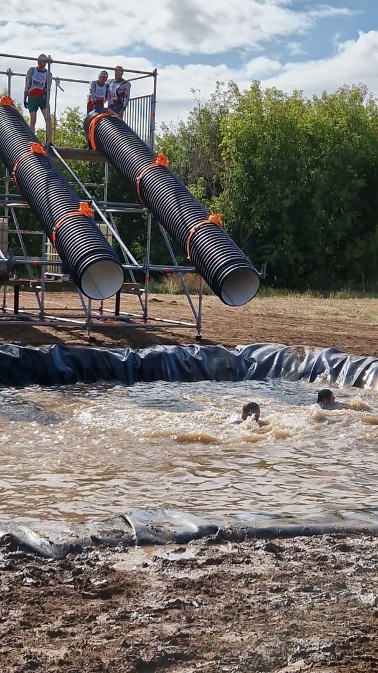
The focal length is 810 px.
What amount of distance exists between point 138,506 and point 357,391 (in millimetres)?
5288

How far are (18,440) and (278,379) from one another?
4556mm

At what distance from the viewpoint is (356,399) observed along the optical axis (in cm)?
938

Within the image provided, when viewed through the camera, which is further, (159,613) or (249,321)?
(249,321)

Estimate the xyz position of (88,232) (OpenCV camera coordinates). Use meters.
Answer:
(-1.33, -1.39, 10.83)

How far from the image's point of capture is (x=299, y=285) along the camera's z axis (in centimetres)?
2609

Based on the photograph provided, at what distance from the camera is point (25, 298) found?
17547mm

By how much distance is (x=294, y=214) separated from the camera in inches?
1049

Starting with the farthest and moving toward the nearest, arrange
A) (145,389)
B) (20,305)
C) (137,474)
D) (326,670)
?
(20,305), (145,389), (137,474), (326,670)

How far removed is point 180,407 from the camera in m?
8.85

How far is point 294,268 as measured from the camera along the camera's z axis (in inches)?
1037

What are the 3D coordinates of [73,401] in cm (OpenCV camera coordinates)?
(-127, 72, 897)

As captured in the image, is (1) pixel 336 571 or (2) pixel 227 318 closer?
(1) pixel 336 571

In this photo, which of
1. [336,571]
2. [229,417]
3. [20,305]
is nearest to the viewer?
[336,571]

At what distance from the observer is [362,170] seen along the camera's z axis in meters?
27.6

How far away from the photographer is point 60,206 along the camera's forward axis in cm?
1155

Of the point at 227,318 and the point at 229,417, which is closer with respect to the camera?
the point at 229,417

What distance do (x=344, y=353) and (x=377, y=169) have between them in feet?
60.6

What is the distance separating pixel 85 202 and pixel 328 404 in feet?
16.0

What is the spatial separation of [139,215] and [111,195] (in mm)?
1485

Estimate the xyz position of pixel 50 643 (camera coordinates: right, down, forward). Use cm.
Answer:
(-52, 114, 304)

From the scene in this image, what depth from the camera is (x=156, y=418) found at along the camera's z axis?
8.19 meters

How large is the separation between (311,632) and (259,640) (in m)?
0.23
